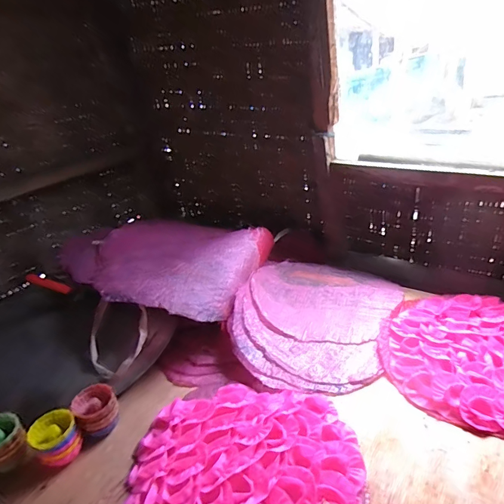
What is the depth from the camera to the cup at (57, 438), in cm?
61.0
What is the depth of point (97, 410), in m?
0.620
